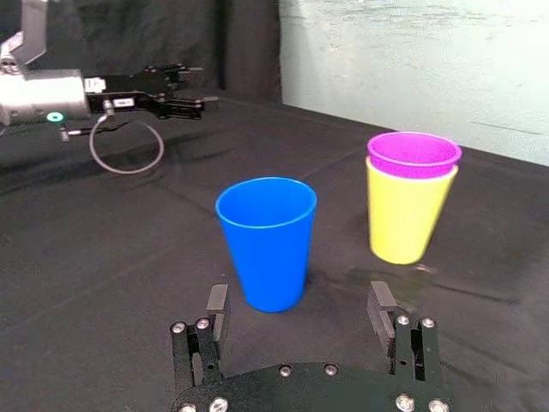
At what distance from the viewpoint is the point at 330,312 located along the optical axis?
241 millimetres

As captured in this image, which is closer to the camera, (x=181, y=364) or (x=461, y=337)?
(x=181, y=364)

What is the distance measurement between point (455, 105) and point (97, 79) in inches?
26.16

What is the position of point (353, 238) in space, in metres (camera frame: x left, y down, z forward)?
(-0.070, 0.025, 0.312)

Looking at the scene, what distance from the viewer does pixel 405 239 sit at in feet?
0.848

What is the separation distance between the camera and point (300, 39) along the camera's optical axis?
0.953m

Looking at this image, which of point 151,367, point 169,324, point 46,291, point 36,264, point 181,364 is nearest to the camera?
point 181,364

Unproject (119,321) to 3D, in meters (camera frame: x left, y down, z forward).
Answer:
(0.115, 0.080, 0.243)

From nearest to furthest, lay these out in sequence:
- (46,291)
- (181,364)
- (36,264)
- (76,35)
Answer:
(181,364) < (46,291) < (36,264) < (76,35)

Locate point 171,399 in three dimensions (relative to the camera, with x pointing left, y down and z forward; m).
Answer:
(0.061, 0.108, 0.192)

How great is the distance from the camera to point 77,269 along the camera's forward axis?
294mm

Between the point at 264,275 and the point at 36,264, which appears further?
the point at 36,264

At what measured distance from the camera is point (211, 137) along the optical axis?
0.562 m

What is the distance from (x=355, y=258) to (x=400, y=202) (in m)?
0.070

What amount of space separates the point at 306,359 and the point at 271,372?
97 millimetres

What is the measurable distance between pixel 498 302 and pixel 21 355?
0.330 metres

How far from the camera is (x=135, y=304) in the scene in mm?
256

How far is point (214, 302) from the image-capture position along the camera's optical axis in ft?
0.551

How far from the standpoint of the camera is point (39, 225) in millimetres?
359

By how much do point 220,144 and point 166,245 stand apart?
25.6 centimetres

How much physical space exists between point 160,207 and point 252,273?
0.203m

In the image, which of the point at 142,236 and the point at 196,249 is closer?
the point at 196,249

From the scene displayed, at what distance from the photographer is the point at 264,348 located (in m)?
0.218
